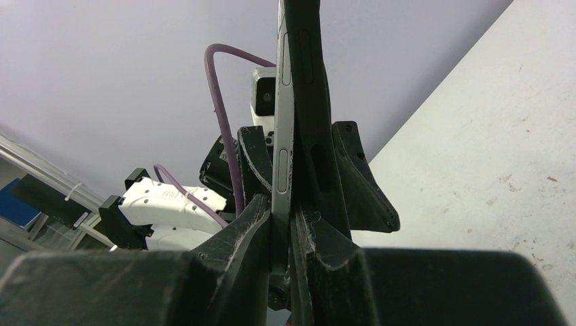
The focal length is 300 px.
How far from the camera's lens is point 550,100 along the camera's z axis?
0.415 meters

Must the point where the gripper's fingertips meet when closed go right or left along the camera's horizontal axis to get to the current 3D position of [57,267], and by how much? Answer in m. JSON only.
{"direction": "left", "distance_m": 0.022}

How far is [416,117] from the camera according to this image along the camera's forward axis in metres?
0.693

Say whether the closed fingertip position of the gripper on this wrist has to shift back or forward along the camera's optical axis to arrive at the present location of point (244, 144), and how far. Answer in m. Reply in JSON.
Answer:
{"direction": "forward", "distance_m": 0.096}

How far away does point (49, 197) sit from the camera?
2.686 ft

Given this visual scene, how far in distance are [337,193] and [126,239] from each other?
47.6 cm

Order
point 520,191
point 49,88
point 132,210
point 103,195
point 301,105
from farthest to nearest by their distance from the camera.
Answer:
point 103,195
point 49,88
point 132,210
point 520,191
point 301,105

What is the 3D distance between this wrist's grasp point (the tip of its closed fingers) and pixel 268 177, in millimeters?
77

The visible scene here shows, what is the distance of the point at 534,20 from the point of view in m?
0.554

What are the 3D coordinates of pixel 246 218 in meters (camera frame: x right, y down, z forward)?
(-0.014, 0.020, 0.105)

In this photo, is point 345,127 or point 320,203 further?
point 345,127

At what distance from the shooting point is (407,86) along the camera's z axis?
2.416 feet

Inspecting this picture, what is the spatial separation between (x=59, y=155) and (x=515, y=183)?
94.1 cm

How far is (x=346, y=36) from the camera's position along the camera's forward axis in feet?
2.276

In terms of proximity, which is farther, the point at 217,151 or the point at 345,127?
the point at 217,151

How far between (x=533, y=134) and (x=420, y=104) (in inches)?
14.41

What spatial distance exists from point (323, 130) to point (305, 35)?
0.113 feet

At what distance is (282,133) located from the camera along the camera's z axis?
112mm

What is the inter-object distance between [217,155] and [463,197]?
36.2 centimetres

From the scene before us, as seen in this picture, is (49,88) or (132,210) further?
(49,88)

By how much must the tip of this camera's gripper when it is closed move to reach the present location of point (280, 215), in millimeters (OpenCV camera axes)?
(1, 3, -33)

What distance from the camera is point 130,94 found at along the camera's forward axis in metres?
0.697

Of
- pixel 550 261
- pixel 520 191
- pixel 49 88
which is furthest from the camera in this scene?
pixel 49 88

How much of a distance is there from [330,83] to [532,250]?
526 millimetres

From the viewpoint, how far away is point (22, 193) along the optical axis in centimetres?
83.8

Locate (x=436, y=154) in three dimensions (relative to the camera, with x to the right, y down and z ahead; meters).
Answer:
(0.282, -0.015, 0.548)

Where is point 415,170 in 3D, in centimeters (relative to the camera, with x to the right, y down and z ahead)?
(25.2, 1.6, 57.1)
